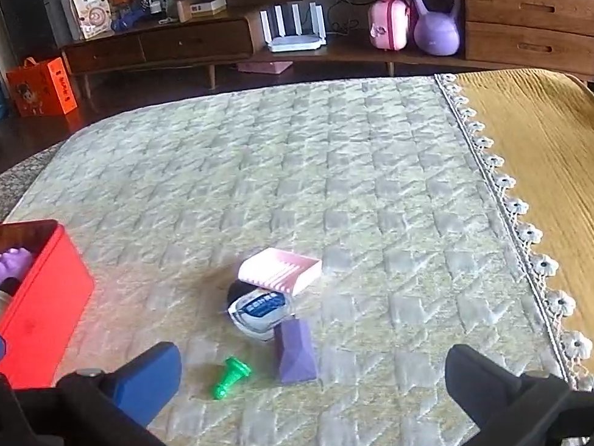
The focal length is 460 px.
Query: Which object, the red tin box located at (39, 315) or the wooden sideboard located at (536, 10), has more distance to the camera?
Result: the wooden sideboard
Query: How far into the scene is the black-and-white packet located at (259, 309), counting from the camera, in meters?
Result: 0.279m
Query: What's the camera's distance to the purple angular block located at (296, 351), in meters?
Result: 0.252m
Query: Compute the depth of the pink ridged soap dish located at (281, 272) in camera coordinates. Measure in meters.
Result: 0.302m
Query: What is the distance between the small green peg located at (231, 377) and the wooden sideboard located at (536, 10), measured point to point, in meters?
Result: 1.538m
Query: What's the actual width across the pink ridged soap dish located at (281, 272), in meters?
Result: 0.050m
